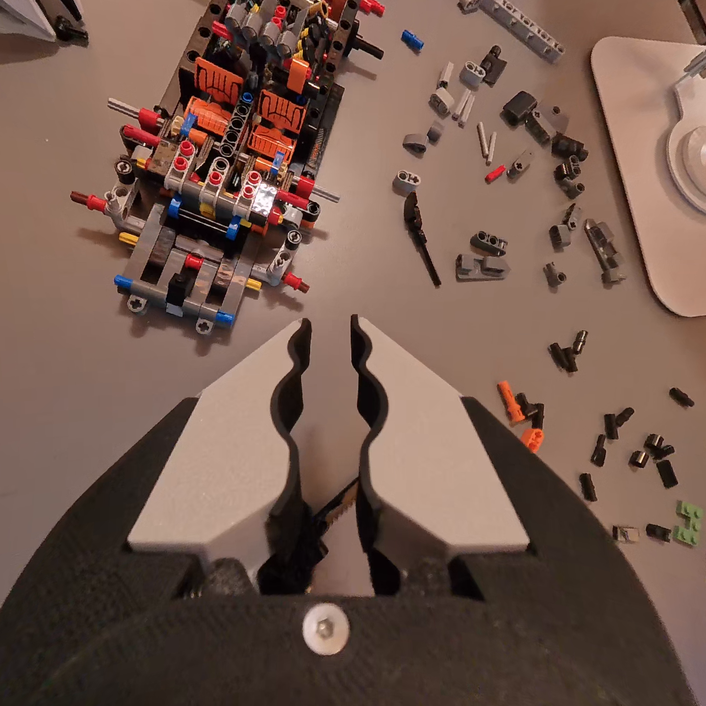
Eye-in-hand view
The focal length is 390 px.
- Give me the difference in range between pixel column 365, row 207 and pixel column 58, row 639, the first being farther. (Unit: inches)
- 8 inches
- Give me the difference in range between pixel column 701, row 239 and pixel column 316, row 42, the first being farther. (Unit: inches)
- 4 inches
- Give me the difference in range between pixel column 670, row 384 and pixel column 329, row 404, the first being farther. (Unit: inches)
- 3 inches
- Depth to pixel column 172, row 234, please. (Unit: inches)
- 8 inches
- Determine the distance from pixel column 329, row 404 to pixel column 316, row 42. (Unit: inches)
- 8 inches
